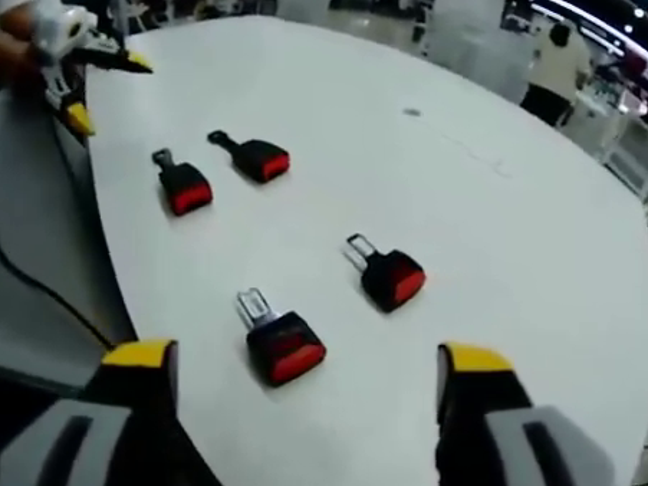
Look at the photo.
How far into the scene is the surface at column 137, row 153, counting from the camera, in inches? 15.2
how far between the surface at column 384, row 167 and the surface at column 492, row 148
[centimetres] 30.1
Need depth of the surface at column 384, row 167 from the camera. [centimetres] 43.2
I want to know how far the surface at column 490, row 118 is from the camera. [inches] 26.7
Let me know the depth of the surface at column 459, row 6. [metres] 3.137
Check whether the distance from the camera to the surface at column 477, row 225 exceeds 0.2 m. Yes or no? yes
